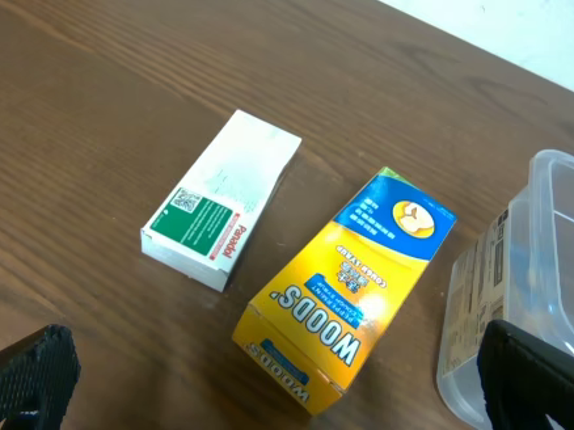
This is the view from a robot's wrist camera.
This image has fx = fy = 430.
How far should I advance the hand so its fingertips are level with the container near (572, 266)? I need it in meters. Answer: about 0.127 meters
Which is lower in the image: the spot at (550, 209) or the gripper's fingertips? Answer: the gripper's fingertips
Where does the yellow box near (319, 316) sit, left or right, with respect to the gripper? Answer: right
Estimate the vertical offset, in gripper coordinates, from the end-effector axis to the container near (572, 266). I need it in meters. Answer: 0.070 meters down
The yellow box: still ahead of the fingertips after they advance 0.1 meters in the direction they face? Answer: no
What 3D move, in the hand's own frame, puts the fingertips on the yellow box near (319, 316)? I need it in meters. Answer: 0.024 meters to the right, 0.066 meters down, 0.082 meters forward
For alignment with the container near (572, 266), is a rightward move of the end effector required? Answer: yes
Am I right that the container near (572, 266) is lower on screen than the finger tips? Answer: no
